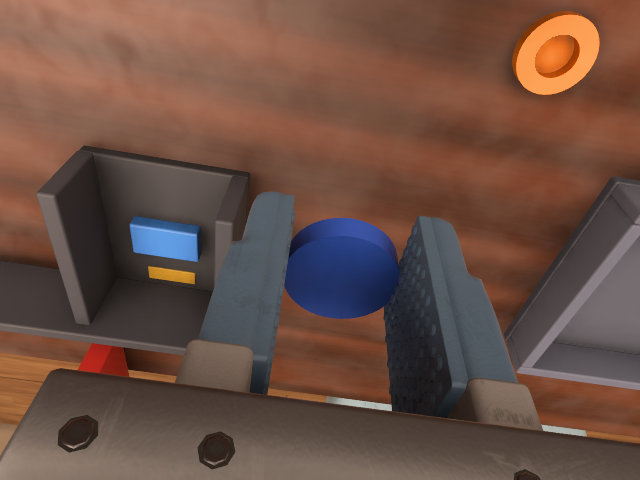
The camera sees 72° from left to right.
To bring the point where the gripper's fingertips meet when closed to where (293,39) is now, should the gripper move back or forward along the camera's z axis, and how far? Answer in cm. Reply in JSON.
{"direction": "forward", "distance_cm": 13.0}

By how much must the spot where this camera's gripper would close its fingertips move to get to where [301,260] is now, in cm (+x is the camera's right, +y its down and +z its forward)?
(-1.2, 0.1, -0.6)

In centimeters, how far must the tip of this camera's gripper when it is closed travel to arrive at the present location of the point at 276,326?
4.8

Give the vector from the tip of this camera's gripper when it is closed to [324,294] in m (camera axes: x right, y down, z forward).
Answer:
(-0.006, 0.012, 0.002)

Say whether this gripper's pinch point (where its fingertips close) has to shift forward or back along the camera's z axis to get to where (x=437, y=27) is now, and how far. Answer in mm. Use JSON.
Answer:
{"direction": "forward", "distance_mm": 122}

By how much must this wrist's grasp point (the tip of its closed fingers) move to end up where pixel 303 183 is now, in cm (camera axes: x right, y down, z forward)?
(-1.9, -4.6, 19.4)

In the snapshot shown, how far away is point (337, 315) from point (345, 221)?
0.033 metres

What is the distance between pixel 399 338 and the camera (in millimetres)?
117

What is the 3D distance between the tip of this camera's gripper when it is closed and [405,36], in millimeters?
181

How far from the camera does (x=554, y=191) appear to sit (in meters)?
0.319

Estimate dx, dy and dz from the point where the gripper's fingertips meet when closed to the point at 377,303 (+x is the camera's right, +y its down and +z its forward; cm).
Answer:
(1.0, 1.5, 0.4)

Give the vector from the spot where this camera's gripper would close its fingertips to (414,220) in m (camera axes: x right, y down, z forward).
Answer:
(0.066, -0.020, 0.211)

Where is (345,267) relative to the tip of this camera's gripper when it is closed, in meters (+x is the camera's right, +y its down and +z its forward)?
(0.000, 0.003, -0.005)

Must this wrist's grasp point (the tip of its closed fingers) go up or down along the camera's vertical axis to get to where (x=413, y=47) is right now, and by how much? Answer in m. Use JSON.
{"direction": "up", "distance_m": 0.118}

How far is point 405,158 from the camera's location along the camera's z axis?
308 millimetres

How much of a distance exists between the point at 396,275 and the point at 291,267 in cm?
3.0

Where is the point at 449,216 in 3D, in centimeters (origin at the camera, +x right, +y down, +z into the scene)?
(9.9, -1.8, 33.8)

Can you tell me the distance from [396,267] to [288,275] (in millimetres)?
31

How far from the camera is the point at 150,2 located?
0.827ft

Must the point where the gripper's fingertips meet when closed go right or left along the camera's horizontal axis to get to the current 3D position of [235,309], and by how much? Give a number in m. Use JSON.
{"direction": "left", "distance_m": 0.023}
